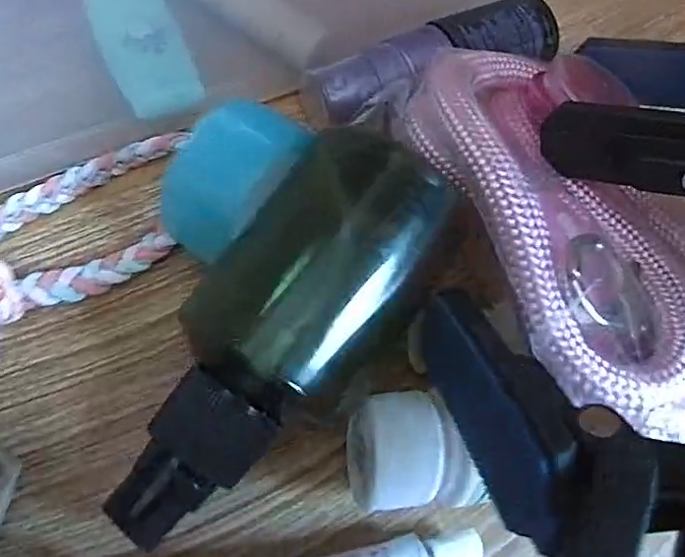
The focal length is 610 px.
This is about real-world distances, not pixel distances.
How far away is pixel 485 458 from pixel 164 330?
0.083 metres

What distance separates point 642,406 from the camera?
0.101m

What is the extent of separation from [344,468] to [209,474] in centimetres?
4.2

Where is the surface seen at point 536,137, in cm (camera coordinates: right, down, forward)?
(4.7, -3.1, 13.7)

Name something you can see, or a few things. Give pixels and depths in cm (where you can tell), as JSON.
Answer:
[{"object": "rope bag", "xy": [602, 275]}, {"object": "dark green bottle", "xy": [307, 275], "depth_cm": 10.8}]

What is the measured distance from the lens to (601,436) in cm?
8.0

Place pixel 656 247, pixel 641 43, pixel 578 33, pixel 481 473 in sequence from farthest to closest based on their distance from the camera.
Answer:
pixel 578 33
pixel 641 43
pixel 656 247
pixel 481 473

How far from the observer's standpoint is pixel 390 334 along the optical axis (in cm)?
11.6

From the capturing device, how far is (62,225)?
0.146 meters

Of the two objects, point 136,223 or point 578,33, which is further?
point 578,33

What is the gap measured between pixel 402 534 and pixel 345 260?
7.1 centimetres

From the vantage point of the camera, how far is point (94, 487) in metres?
0.124

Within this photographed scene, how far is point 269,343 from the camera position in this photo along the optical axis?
0.104m

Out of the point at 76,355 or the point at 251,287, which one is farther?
the point at 76,355

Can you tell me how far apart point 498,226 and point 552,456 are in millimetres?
51

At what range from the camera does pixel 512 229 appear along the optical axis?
4.48 inches

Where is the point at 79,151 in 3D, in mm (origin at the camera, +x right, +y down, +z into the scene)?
(-69, -32, 146)

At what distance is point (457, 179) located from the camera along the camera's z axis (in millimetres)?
126
